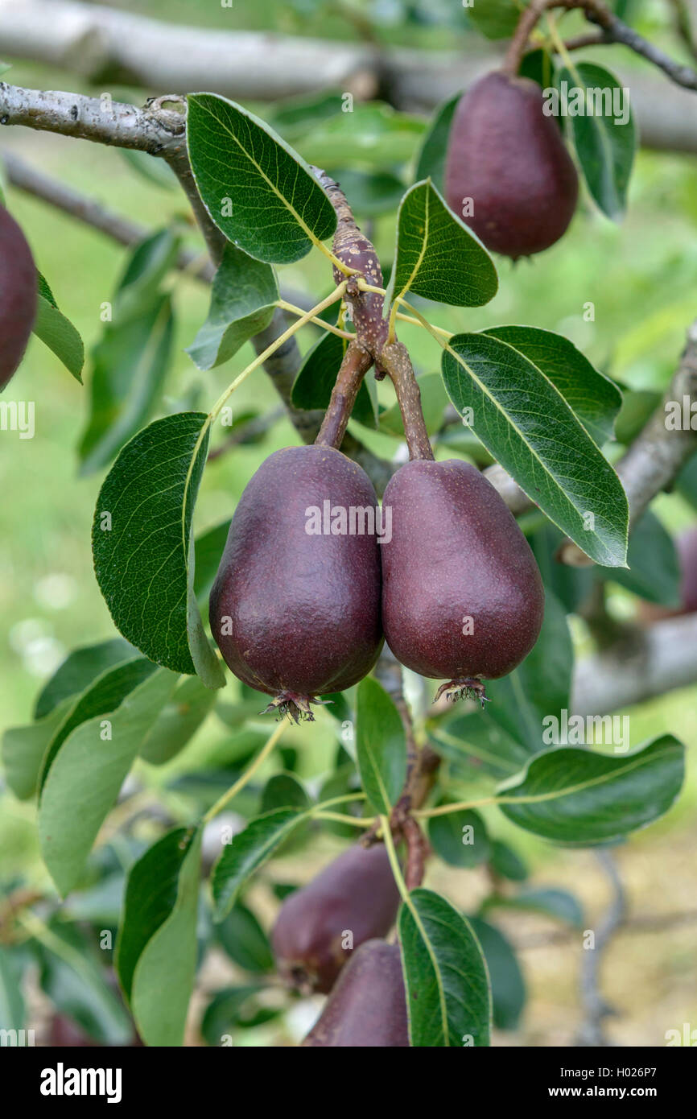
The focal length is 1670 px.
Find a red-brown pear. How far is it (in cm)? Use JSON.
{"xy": [301, 580], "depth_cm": 44.5}
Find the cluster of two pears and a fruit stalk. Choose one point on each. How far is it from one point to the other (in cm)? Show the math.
Cluster of two pears: at (372, 583), depth ~ 45.9 cm
Fruit stalk: at (344, 395), depth ~ 48.3 cm
Gap in the image plane ~ 5.5 cm
Depth gap = 48.3 - 45.9 = 2.4 cm
Straight-line distance = sqrt(gap in the image plane**2 + depth gap**2) = sqrt(5.5**2 + 2.4**2) = 6.0 cm
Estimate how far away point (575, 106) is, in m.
0.681
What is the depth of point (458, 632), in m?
0.445
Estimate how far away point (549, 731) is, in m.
0.719
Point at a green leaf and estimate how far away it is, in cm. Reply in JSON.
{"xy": [154, 544], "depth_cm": 47.6}
